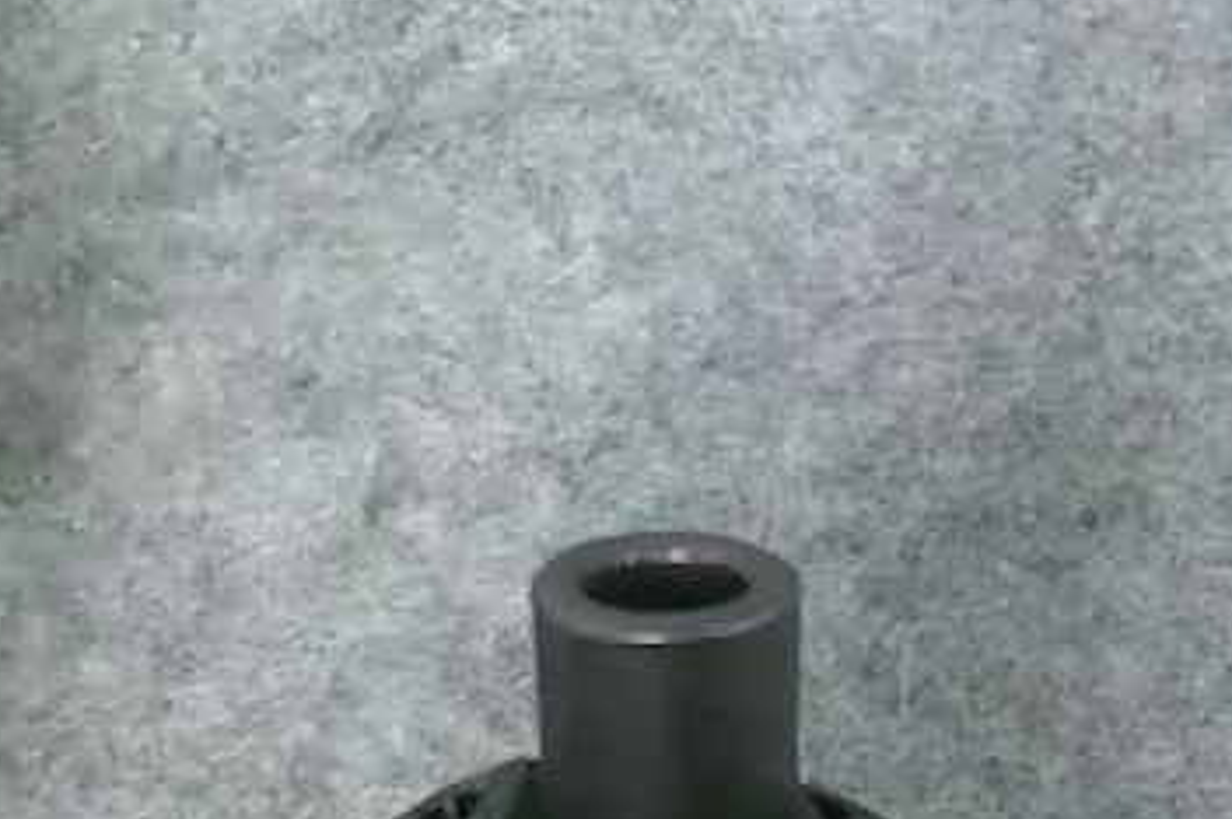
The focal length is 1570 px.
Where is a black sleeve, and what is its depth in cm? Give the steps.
Location: (666, 705)
Edges: (544, 803), (796, 803)
Size in pixels = 796 - 544 = 252 px
Actual size ~ 1.9 cm
Distance = focal length * actual size / size in pixels = 1570 * 1.9 / 252 = 11.8 cm
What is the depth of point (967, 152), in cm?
25.8
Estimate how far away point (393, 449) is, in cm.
25.0
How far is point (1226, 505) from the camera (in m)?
0.234
